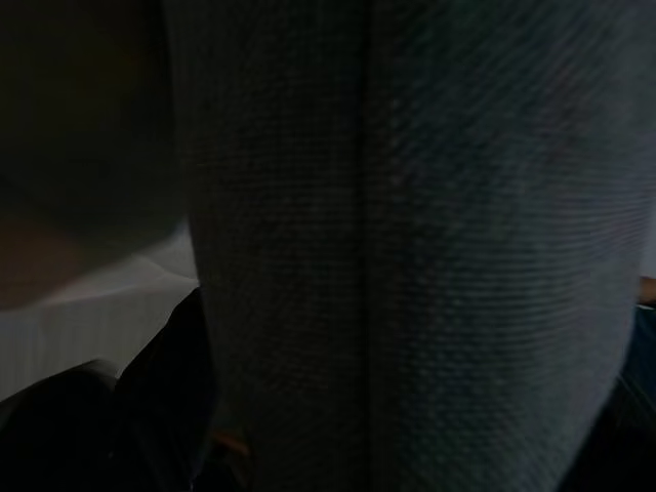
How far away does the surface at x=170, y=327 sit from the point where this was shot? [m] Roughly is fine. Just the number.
0.08
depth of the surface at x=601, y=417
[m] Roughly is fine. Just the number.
0.06
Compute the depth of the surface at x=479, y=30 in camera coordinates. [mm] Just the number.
50
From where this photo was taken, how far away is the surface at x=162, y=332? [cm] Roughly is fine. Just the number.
8
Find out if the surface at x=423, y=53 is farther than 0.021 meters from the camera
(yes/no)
Yes.
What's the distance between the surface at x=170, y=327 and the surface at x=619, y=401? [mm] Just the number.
76
